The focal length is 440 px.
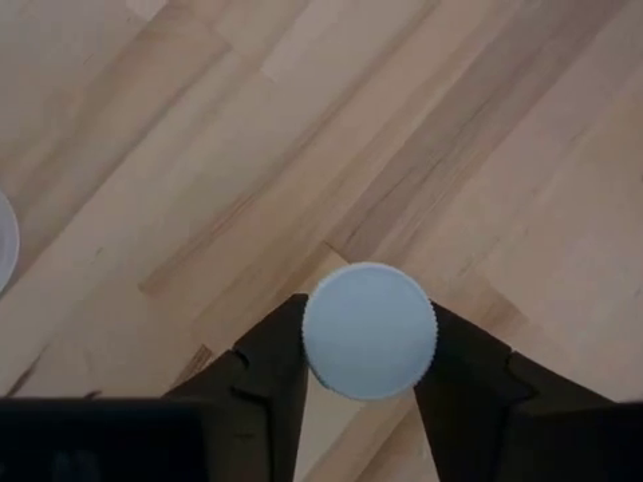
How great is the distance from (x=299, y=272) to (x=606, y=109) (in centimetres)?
12.5

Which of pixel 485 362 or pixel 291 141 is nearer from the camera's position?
pixel 485 362

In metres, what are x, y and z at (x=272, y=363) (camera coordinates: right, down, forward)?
(-0.008, 0.020, 0.070)

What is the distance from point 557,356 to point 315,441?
0.089 meters

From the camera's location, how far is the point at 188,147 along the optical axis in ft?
0.471

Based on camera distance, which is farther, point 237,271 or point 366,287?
point 237,271

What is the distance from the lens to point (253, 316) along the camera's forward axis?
0.471 ft

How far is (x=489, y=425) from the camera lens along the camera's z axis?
6.3 centimetres

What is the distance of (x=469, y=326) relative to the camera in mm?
86

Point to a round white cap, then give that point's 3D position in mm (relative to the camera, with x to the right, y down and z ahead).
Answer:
(369, 330), at (9, 18, 87)

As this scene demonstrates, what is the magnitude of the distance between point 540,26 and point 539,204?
0.064m

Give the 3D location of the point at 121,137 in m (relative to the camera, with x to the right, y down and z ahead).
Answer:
(-0.066, -0.034, 0.142)

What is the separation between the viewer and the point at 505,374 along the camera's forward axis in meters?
0.066

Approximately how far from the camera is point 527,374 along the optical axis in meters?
0.066

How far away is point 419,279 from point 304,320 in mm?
70

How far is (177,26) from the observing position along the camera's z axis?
0.144m

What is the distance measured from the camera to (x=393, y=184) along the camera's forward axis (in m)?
0.148
